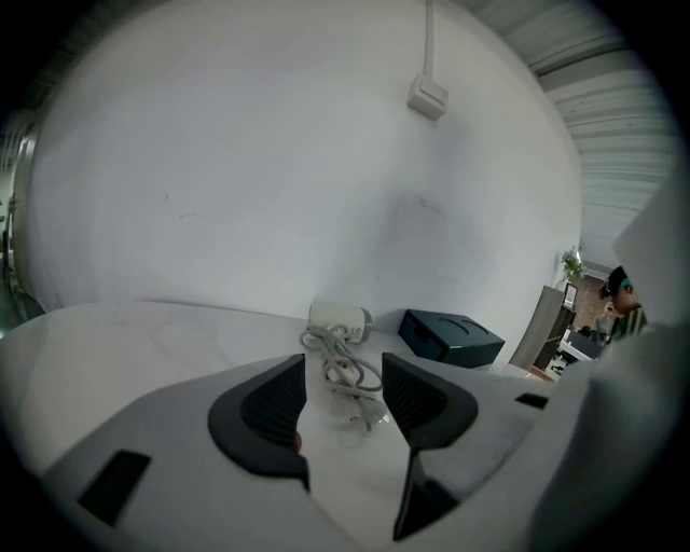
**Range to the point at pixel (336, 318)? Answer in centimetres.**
27.8 cm

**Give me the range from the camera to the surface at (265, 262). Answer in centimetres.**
30.7 cm

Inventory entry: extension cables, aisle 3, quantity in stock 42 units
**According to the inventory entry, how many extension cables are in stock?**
There are 42 units in stock.

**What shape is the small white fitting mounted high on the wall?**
It is roughly square, like a shallow block.

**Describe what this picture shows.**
A fisheye view past a gripper's two black fingers shows a white table against a white wall, with a pale device and its bundled grey cord next to a dark teal box.

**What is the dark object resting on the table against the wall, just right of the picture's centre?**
A dark teal box

